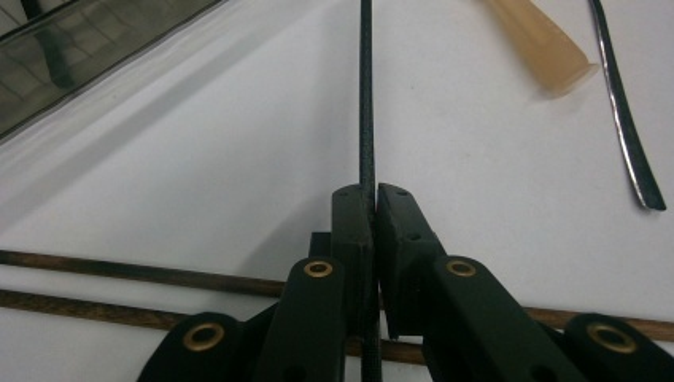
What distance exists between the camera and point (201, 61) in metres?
0.153

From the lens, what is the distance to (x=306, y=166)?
5.47 inches

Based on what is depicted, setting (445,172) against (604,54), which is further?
(604,54)

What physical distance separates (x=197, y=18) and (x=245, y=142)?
0.229 ft

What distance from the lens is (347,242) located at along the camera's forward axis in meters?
0.077

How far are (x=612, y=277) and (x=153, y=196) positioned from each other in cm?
17.9

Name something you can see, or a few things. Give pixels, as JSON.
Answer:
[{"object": "dark chopstick", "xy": [366, 96]}]

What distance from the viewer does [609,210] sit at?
5.67 inches

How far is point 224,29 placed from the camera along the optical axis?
0.161 metres

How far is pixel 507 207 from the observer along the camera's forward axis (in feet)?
0.460

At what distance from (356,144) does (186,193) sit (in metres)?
0.070

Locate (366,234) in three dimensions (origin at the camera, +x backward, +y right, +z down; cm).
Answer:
(-7.9, 0.7, 1.0)

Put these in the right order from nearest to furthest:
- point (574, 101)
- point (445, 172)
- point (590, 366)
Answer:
point (590, 366)
point (445, 172)
point (574, 101)

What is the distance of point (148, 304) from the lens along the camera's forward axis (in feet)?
0.375

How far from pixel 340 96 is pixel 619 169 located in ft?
0.420

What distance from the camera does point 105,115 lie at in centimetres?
13.8

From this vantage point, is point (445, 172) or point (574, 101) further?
point (574, 101)

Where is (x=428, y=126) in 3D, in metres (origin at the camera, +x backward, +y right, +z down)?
(-0.151, 0.040, -0.028)
